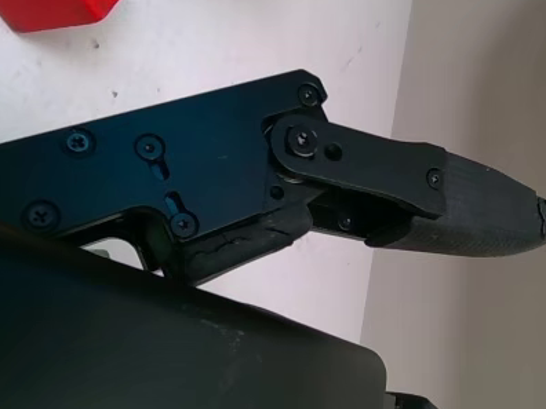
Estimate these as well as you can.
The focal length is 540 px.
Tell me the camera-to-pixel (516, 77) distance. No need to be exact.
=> 83 cm
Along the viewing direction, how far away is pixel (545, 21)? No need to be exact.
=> 86 cm
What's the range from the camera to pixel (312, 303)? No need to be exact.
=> 55 cm
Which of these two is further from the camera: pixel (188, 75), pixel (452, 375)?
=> pixel (452, 375)
